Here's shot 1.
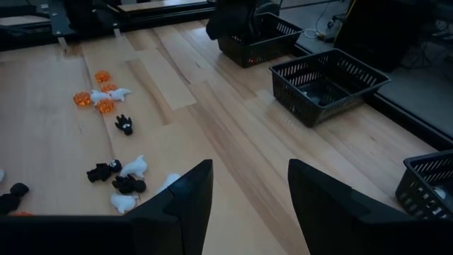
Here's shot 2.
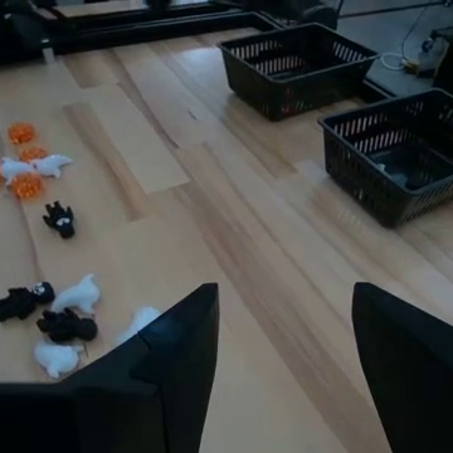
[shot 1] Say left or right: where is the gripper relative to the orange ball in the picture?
Right
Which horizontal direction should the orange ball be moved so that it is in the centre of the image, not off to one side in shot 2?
Right
